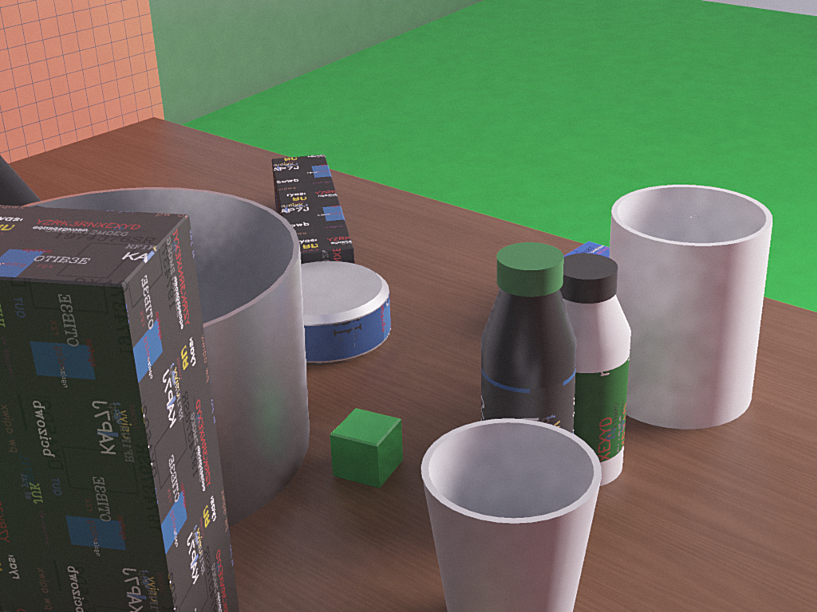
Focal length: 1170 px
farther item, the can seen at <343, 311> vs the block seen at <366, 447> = can
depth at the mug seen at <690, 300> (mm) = 613
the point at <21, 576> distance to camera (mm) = 432
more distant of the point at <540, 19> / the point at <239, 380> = point at <540, 19>
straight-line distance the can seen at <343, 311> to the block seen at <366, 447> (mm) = 133
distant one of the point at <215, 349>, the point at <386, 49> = point at <386, 49>
